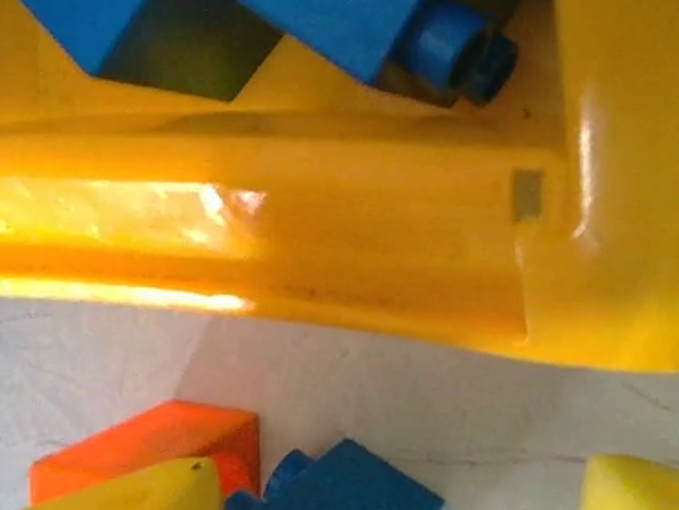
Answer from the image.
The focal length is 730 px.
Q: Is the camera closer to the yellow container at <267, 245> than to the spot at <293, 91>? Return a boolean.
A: true
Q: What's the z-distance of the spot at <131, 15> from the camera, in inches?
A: 3.3in
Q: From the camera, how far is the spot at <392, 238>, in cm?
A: 6.6cm
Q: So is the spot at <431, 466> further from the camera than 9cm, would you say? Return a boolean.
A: true
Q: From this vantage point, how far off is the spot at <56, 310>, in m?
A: 0.145m
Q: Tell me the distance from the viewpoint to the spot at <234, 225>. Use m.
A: 0.073m
